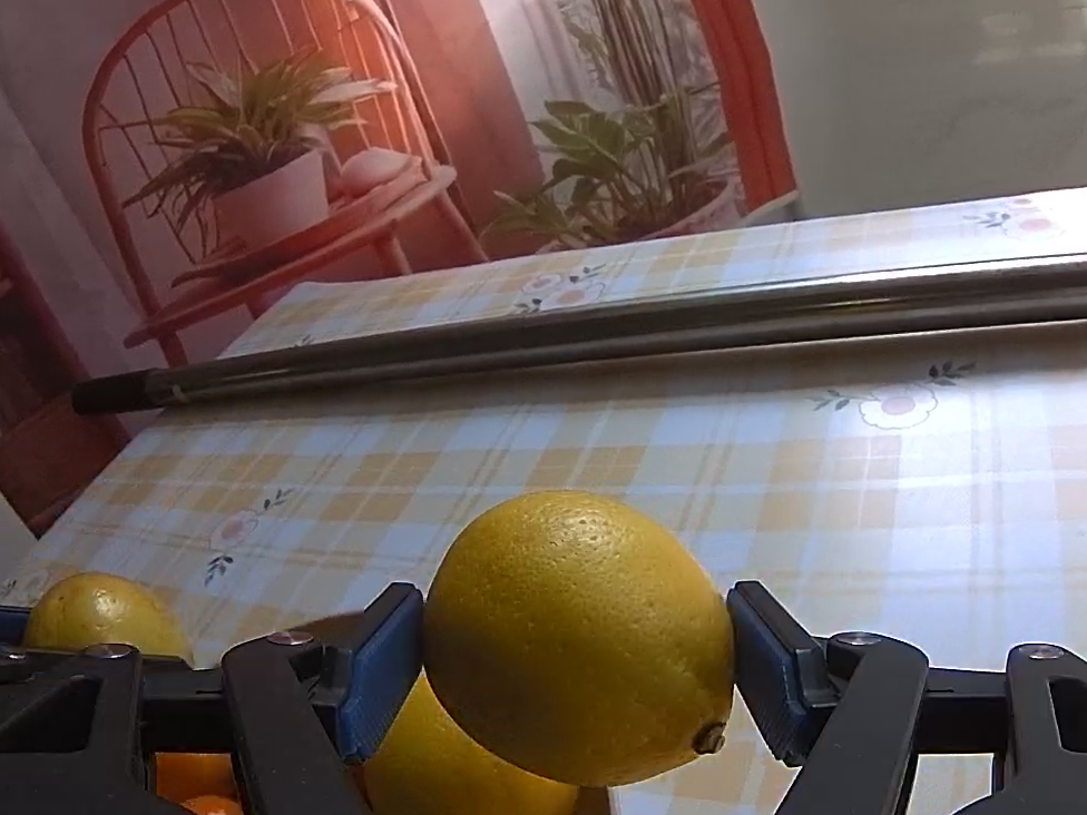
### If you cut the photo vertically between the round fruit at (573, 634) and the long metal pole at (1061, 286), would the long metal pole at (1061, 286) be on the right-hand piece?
Yes

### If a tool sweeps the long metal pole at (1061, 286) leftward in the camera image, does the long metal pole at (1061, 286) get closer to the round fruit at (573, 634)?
Yes

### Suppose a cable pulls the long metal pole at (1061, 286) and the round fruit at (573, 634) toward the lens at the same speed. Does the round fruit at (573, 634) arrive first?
Yes

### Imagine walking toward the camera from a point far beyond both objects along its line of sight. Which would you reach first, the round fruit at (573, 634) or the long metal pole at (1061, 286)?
The long metal pole

